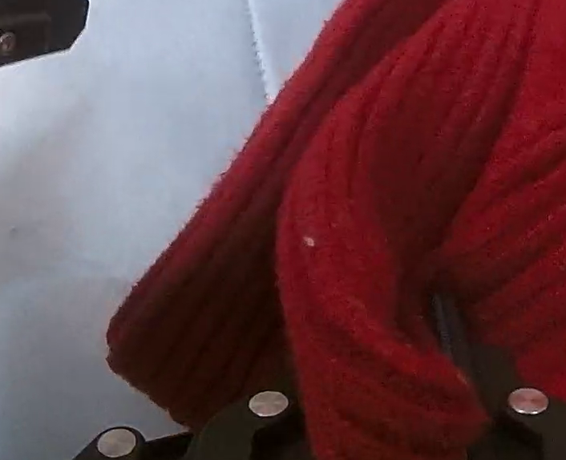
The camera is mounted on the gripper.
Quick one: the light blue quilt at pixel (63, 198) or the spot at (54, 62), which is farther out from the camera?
The spot at (54, 62).
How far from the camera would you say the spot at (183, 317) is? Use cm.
11.6 cm.
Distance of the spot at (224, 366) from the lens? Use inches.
4.7 in.
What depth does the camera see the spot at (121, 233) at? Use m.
0.154 m.
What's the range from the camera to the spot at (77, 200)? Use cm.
16.0 cm.
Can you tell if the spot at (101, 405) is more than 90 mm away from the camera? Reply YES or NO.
YES.
